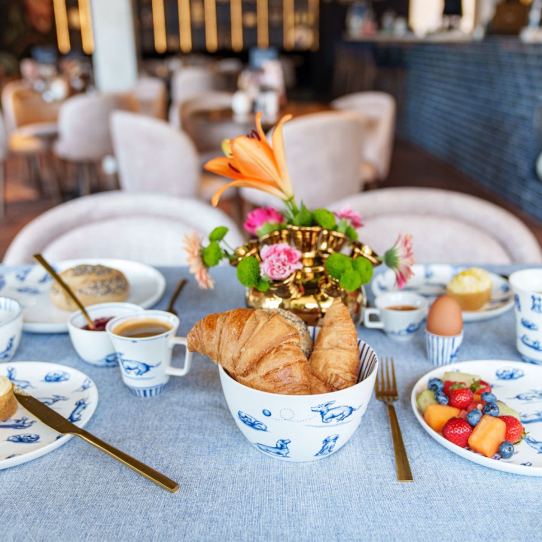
Looking at the picture, what's the actual width of the croissant at pixel x=255, y=350?
1) 3 in 2) 5 in
-> 1
How long is the white plate with blue print at pixel x=436, y=287, as best you can tell?
1) 13 in 2) 8 in 3) 35 in 4) 21 in
-> 2
I want to know how far the croissant at pixel x=255, y=350 is from the gold brass vase at pixel x=309, y=278.
1) 4 in 2) 18 in 3) 9 in 4) 36 in
-> 3
how long is the gold brass vase
1) 2 in 2) 7 in 3) 3 in
-> 2
Between the gold fork at pixel x=388, y=399 and the white ceramic bowl at pixel x=301, y=414, what's the distance?
1) 2 in 2) 4 in 3) 7 in
-> 3
